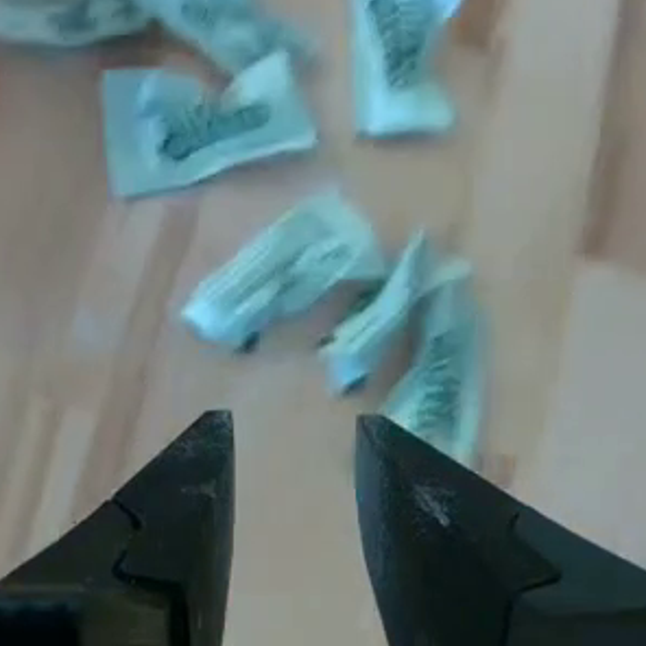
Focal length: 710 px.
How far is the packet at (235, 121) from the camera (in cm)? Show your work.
Real size ≈ 5.9 cm
Edge pixels: (106, 135), (308, 114)
Size in the image = √((308 − 106)² + (135 − 114)²) = 203 px
Depth = focal length × real size ÷ size in the image = 710 × 5.9 ÷ 203 = 20.6 cm
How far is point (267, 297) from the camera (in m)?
0.199
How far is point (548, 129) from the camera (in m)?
0.236
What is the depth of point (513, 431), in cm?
21.7
